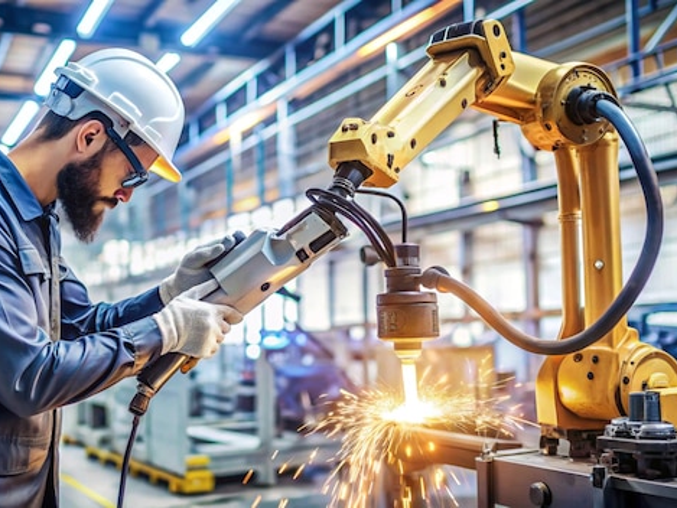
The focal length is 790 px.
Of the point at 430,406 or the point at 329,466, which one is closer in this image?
the point at 430,406

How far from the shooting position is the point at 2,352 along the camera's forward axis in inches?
65.8

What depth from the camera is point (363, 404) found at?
11.0ft

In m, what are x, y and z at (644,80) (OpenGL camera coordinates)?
(1.82, 1.04, -4.83)

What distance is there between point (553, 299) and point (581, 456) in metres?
7.04

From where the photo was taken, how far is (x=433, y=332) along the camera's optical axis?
6.05 ft

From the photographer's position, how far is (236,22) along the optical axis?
9224 millimetres

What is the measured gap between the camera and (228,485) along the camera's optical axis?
7.16 meters

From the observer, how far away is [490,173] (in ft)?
32.4

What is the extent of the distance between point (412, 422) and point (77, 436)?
28.0ft

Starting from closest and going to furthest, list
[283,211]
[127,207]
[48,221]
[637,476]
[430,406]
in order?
[637,476] < [48,221] < [430,406] < [283,211] < [127,207]

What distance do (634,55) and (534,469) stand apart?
378cm

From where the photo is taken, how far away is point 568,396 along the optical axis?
2.07 m

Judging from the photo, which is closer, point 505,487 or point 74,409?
point 505,487

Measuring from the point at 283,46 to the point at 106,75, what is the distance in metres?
7.62

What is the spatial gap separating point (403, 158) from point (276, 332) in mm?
6288

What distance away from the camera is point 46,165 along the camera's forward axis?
208 centimetres

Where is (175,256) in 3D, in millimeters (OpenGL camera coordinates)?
(-2205, -29, -10642)

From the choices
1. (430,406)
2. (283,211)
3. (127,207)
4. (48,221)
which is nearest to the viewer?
(48,221)

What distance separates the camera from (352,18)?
8621mm

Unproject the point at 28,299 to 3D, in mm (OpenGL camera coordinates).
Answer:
(-718, -105, -1804)

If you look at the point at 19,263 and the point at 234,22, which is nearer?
the point at 19,263

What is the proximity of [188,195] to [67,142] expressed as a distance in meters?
10.2
